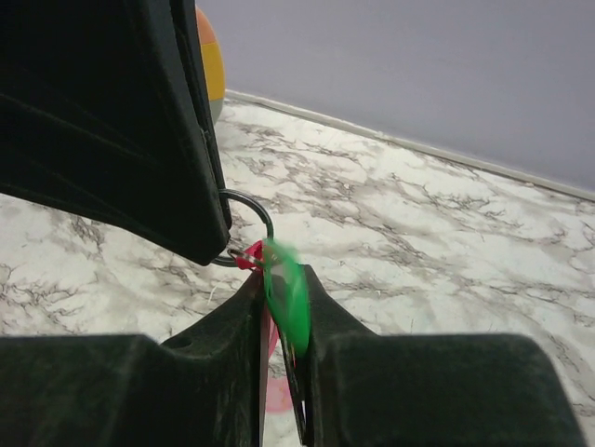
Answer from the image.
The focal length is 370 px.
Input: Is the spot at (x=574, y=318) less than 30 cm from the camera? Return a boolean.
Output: False
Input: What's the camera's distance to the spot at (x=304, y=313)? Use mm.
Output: Around 94 mm.
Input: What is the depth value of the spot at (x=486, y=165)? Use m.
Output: Around 0.605 m.
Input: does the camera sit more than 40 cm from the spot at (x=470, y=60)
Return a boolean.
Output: True
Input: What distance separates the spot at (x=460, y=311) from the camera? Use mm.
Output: Around 407 mm.
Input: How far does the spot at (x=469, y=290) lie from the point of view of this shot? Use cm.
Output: Around 42.8 cm.
